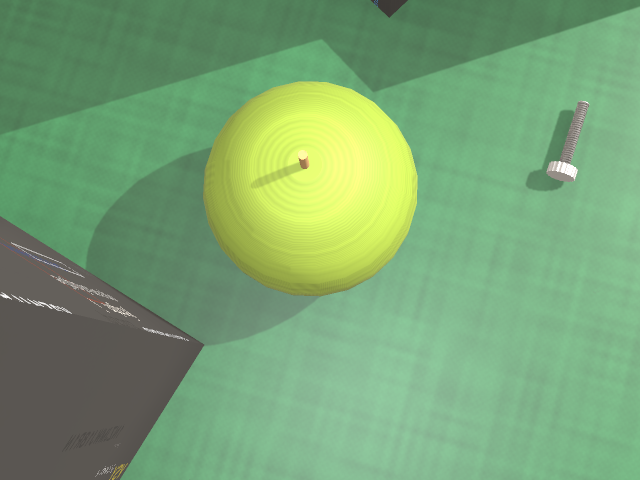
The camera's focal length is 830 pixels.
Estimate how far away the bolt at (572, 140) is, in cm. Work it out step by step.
Actual size ≈ 2.9 cm
Opposite edges: (559, 180), (585, 101)
Size in pixels = √((585 − 559)² + (180 − 101)²) = 83 px
Depth = focal length × actual size / size in pixels = 830 × 2.9 / 83 = 29.0 cm
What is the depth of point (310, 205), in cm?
22.6
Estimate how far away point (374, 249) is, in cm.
23.7
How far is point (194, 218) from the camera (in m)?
0.29
